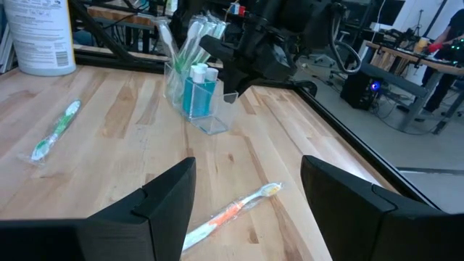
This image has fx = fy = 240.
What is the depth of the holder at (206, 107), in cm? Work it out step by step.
Real span ~ 16.0 cm
Edge pixels: (164, 90), (235, 114)
Span in the image = sqrt((235 - 164)**2 + (114 - 90)**2) = 75 px
Depth = focal length * real span / span in the image = 240 * 16.0 / 75 = 51.2 cm
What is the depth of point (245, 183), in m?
0.341
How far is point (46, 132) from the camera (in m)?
0.355
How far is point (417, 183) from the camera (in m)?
1.924
